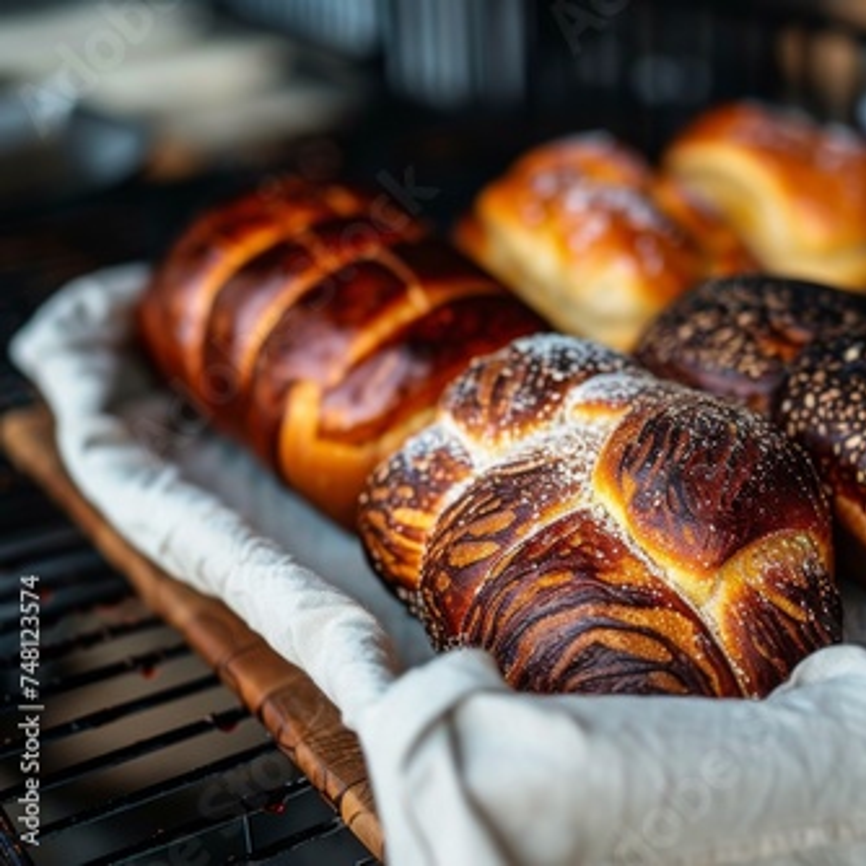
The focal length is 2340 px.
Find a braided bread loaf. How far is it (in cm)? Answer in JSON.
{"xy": [605, 527], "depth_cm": 72.5}
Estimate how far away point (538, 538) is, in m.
0.727
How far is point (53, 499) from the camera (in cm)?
94.1
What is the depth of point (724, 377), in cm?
83.5
